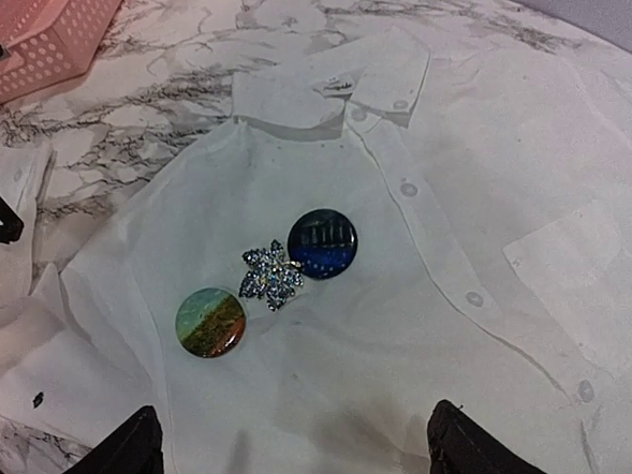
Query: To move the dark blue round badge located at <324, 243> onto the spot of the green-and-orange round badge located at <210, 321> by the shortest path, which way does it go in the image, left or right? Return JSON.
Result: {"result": "left"}
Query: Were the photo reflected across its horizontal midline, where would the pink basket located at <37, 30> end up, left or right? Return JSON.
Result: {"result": "left"}
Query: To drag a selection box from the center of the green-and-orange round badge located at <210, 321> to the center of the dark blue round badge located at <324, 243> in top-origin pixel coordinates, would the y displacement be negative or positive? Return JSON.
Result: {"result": "negative"}
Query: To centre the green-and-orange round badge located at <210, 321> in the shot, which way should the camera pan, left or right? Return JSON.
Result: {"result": "left"}
